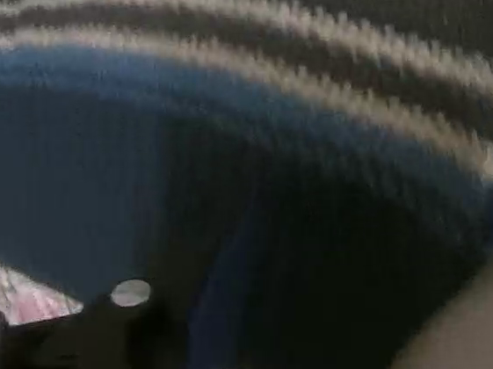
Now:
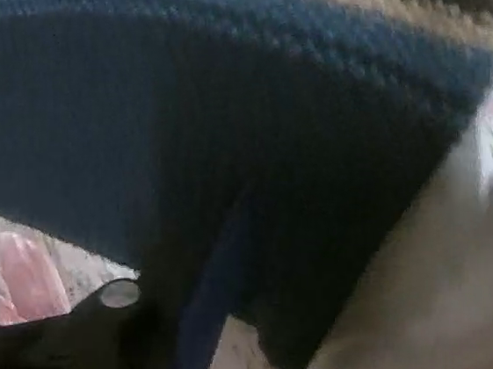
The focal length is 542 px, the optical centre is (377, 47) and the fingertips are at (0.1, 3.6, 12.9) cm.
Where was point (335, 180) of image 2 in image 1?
[364, 289]
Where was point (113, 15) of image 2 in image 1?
[140, 105]
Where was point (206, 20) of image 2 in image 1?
[239, 124]
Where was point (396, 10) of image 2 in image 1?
[429, 135]
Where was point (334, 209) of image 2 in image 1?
[362, 315]
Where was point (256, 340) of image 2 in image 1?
out of view
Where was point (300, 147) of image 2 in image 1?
[330, 255]
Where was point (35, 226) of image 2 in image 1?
[57, 287]
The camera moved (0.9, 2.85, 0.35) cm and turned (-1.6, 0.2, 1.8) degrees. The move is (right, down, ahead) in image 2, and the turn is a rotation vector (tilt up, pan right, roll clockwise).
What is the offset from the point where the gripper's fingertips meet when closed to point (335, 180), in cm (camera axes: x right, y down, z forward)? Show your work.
In image 1: (364, 289)
Lens distortion: too large to triangulate
Depth by eye ≈ 13.8 cm
Right of the camera = (x − centre x) × depth ÷ focal length = (335 − 377) × 13.8 ÷ 542 = -1.1 cm
Down from the camera = (y − centre y) × depth ÷ focal length = (180 − 47) × 13.8 ÷ 542 = 3.4 cm
From the fingertips = (right, down, depth) − fingertips = (-1.1, 3.4, 13.8) − (0.1, 3.6, 12.9) = (-1.2, -0.2, 0.9) cm
Would the fingertips close on that exact spot? maybe
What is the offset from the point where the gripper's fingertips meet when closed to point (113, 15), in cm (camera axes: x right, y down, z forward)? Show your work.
In image 1: (140, 105)
Lens distortion: too large to triangulate
Depth by eye ≈ 17.3 cm
Right of the camera ≈ -9.2 cm
Down from the camera ≈ -1.1 cm
From the fingertips = (right, down, depth) − fingertips = (-9.2, -1.1, 17.3) − (0.1, 3.6, 12.9) = (-9.3, -4.7, 4.4) cm
Would the fingertips close on that exact spot? no
